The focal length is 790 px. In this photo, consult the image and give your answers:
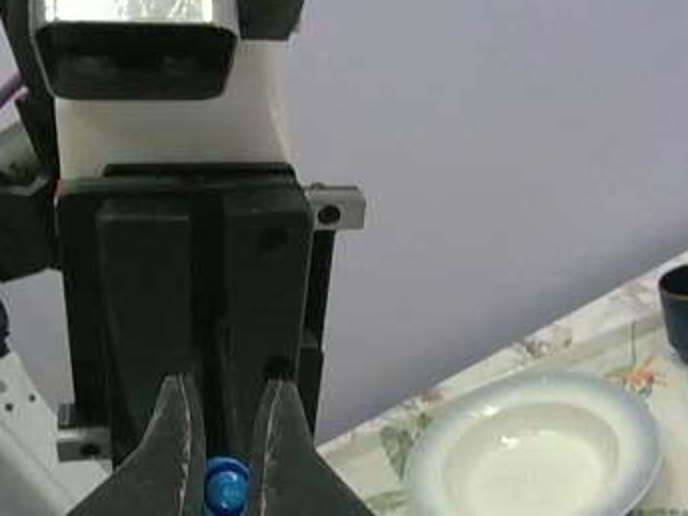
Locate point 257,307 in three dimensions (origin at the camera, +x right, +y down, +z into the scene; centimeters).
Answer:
(-2.0, 1.1, 18.2)

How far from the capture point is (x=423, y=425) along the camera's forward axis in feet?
2.55

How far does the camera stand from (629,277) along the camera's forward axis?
954 mm

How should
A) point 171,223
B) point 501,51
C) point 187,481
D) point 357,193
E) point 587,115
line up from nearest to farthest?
point 187,481 < point 171,223 < point 357,193 < point 501,51 < point 587,115

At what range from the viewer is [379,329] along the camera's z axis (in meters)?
0.88

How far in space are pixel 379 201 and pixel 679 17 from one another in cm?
37.3

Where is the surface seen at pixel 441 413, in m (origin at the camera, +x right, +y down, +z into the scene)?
(0.090, 0.147, 0.746)

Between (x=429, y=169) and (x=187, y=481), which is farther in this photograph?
(x=429, y=169)

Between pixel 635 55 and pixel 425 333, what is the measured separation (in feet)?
1.21

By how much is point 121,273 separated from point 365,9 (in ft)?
2.11

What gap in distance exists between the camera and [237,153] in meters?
0.19

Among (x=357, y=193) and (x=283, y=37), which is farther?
(x=357, y=193)

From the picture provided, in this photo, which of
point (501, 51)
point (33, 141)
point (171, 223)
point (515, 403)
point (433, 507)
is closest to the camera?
point (171, 223)

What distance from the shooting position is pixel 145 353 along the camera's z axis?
17.7 centimetres

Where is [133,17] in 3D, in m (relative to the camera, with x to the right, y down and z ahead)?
(-0.040, -0.046, 0.148)

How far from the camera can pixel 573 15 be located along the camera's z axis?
2.727 feet

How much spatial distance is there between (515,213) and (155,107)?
73.8 centimetres

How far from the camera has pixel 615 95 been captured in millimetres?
875

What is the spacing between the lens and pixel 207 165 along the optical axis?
0.19 metres

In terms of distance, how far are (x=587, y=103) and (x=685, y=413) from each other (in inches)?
13.95

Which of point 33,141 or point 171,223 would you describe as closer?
point 171,223

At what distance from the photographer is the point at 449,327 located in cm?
90.3

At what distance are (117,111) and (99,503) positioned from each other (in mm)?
116
